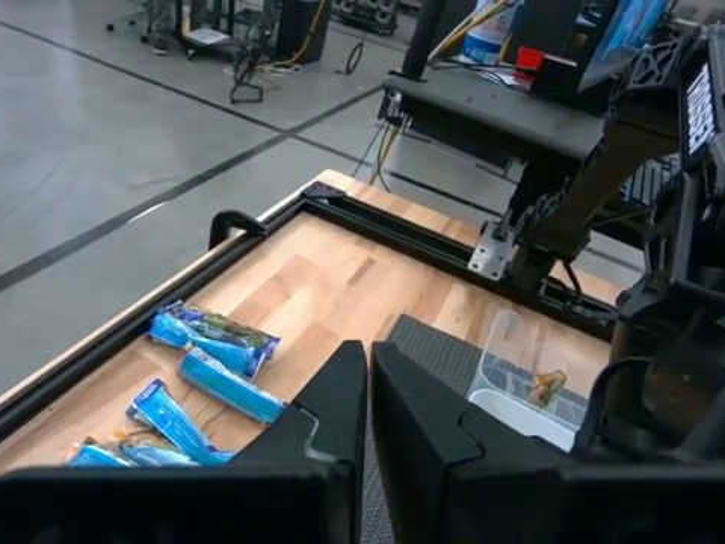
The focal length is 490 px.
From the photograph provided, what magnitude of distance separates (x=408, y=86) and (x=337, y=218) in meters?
0.407

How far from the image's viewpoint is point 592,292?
2.645ft

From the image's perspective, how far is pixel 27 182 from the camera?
211.0cm

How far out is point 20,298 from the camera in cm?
157.5

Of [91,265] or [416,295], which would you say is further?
[91,265]

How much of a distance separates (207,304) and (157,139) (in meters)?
2.467

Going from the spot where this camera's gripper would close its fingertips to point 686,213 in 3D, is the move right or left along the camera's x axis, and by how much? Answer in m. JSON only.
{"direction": "right", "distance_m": 0.144}

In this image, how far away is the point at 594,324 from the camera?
0.718 m

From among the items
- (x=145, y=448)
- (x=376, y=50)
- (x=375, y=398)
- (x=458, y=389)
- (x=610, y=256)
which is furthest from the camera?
(x=376, y=50)

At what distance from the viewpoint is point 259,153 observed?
2848mm

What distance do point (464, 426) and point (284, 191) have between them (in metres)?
2.569

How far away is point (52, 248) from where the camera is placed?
180.8 cm

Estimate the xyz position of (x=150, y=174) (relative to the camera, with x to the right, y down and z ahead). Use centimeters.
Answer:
(-107.5, -49.3, 239.5)

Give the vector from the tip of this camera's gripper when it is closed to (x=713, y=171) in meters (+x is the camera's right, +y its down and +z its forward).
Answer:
(0.158, -0.066, 0.125)

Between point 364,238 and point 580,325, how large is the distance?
34.0cm

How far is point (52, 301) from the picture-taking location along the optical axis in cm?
159.5

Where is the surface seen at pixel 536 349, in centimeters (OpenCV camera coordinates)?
(23.0, 10.3, 66.7)

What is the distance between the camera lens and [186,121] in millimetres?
2963

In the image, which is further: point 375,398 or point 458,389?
point 458,389

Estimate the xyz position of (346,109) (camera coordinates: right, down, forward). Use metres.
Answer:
(-0.130, -1.249, 3.777)

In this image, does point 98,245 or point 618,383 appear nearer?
point 618,383

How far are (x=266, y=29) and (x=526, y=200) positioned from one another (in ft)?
11.054

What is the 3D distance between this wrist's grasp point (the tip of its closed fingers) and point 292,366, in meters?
0.444

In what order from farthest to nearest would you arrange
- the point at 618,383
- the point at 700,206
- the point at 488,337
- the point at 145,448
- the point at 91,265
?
the point at 91,265 → the point at 488,337 → the point at 145,448 → the point at 618,383 → the point at 700,206

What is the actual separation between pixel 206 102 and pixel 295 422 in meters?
3.572

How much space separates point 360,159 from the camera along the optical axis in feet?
10.108

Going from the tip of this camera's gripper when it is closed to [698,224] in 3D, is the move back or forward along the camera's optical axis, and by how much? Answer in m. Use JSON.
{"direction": "forward", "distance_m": 0.119}
